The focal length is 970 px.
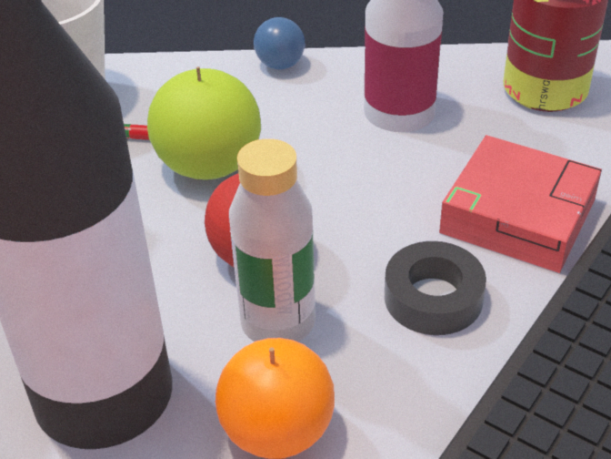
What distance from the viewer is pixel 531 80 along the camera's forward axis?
0.702m

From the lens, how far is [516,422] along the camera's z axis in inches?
19.62

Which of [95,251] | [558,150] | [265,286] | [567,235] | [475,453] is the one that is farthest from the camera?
[558,150]

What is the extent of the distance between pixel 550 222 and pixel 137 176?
0.281 metres

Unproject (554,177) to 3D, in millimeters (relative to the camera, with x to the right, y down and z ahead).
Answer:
(160, -34, 623)

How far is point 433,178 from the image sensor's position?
2.190 feet

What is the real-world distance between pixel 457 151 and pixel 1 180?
37.8cm

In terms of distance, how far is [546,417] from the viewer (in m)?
0.500

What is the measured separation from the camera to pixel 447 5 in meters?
2.450

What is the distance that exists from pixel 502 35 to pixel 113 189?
205.3 centimetres

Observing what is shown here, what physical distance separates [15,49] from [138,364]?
0.592 ft

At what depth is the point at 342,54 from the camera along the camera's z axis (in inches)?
30.85

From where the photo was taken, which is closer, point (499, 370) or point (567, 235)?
point (499, 370)

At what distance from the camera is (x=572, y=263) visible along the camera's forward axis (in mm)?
604

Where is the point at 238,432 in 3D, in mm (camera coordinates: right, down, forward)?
(-33, 99, 479)

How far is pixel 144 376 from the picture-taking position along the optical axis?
0.498 meters

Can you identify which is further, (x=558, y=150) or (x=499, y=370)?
(x=558, y=150)
